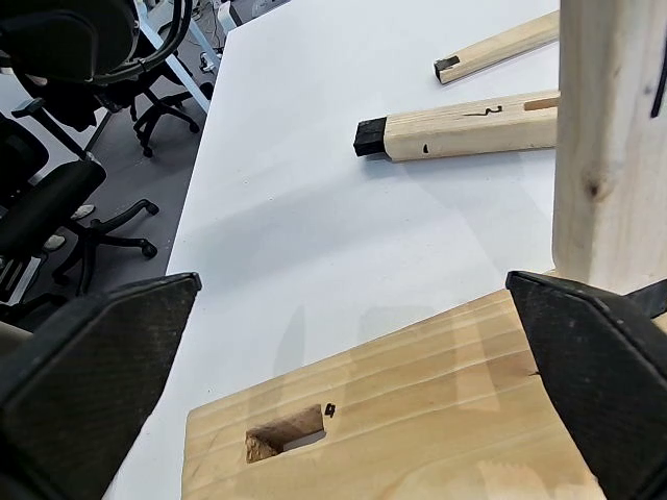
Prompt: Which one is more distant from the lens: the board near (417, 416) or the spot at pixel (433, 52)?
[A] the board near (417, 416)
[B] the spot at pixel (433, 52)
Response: [B] the spot at pixel (433, 52)

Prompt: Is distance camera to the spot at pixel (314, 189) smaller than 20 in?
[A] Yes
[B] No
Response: [A] Yes

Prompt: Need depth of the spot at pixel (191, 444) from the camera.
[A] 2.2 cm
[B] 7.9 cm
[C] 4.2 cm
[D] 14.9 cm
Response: [D] 14.9 cm

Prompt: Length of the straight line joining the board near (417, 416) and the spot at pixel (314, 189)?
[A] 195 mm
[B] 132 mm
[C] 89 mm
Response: [A] 195 mm

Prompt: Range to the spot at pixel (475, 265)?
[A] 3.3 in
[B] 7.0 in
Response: [B] 7.0 in

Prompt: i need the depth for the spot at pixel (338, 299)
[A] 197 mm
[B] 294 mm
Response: [A] 197 mm

